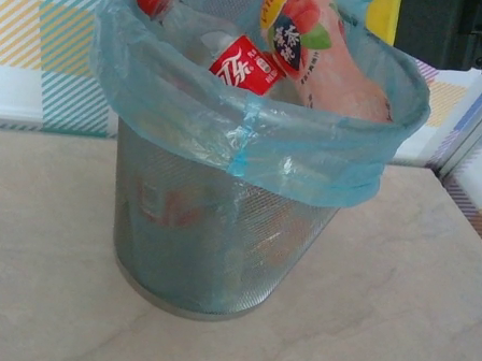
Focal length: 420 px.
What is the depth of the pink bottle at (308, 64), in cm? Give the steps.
True size ≈ 5.1 cm
Edges: (288, 76), (346, 45)
Size in the image = √((346 - 288)² + (76 - 45)²) = 66 px
Distance from the camera = focal length × true size / size in the image = 420 × 5.1 / 66 = 32.5 cm
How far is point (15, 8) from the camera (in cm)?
47.9
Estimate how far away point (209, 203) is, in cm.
33.0
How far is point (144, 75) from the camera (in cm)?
25.5
